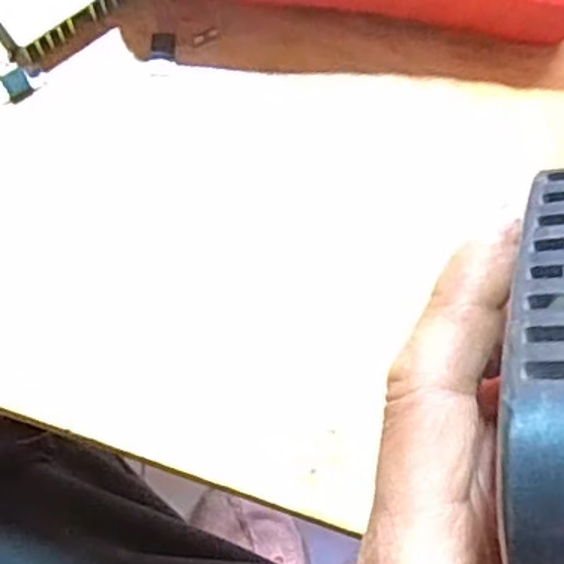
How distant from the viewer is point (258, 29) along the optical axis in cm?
32.5

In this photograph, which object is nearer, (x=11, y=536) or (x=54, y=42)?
(x=54, y=42)

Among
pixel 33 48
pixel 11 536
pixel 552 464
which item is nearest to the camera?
pixel 552 464

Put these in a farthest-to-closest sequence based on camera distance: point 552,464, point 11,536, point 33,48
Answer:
point 11,536 > point 33,48 > point 552,464

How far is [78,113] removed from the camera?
32.0cm

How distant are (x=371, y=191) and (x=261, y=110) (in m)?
0.05

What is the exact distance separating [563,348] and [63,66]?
0.25 m

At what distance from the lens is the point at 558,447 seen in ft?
0.39

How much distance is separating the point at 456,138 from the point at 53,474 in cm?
25.6

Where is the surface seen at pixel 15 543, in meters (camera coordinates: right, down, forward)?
(-0.127, 0.125, 0.396)

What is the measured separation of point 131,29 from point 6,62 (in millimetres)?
50

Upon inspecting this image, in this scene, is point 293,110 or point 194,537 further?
point 194,537

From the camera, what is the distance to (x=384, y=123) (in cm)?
33.2

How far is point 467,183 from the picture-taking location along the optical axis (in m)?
0.34

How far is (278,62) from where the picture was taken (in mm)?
326

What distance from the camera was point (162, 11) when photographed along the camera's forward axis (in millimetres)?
324

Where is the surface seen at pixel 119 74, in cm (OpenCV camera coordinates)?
(-6.3, -8.1, 32.1)

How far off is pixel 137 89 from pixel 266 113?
0.05 meters

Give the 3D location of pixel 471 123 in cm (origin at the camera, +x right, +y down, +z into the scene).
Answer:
(7.4, -6.2, 33.2)

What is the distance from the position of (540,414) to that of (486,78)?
237 mm

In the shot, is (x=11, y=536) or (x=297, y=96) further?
(x=11, y=536)

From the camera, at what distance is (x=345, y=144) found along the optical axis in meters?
0.33

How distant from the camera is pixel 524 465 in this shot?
12.0 cm
